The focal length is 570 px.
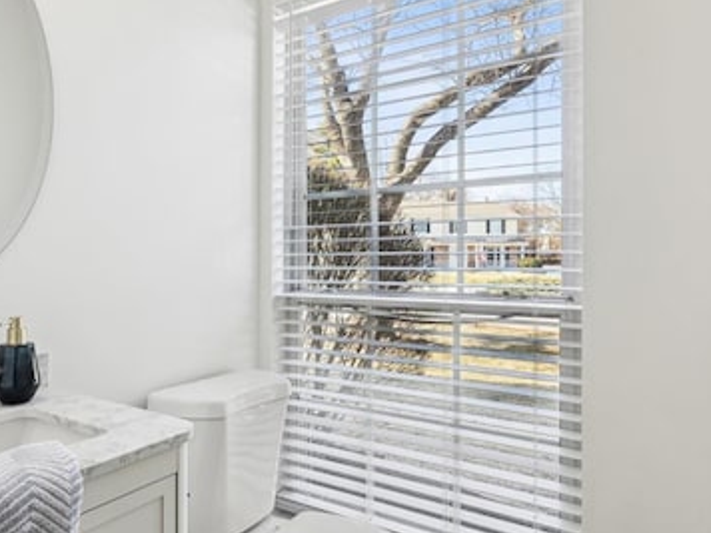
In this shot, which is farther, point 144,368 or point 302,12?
point 302,12

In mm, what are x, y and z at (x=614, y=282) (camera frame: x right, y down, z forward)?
(619, 37, 1506)

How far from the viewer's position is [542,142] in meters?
1.61

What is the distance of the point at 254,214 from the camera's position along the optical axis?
1960mm

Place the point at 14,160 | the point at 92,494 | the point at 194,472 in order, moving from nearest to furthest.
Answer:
the point at 92,494
the point at 14,160
the point at 194,472

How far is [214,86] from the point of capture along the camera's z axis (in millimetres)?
1759

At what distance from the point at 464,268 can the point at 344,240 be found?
411 mm

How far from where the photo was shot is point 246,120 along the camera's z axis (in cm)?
191

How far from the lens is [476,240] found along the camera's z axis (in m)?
1.69

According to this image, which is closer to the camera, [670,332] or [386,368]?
[670,332]

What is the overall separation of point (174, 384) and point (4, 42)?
97cm

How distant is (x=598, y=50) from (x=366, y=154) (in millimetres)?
686

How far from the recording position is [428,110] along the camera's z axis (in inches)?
69.3

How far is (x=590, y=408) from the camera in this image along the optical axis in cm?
153

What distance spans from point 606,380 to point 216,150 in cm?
126

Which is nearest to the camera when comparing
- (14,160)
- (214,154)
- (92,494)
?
(92,494)

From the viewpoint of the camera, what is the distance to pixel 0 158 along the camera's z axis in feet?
3.75

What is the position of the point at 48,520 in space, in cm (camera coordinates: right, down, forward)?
(-40, 33, 70)

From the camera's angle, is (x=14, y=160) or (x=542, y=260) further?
(x=542, y=260)

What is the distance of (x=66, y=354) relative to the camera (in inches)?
50.6

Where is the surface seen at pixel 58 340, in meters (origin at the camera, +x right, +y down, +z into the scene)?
(-0.70, 0.17, 1.27)

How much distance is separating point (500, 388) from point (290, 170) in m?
0.98

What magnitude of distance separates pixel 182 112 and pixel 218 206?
31cm
